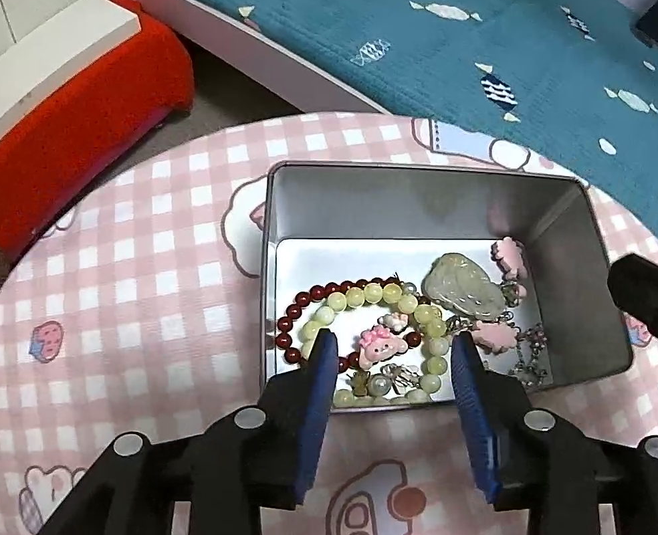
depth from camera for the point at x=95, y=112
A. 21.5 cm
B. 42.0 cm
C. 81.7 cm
C. 81.7 cm
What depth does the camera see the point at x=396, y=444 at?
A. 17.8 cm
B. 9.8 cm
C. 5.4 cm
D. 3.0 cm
A. 17.8 cm
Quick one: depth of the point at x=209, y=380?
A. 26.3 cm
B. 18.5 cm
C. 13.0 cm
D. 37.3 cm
B. 18.5 cm
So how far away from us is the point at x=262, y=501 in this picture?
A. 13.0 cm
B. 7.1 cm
B. 7.1 cm
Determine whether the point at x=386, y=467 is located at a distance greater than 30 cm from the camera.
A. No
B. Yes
A. No
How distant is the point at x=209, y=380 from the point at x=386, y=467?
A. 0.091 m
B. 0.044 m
A. 0.091 m
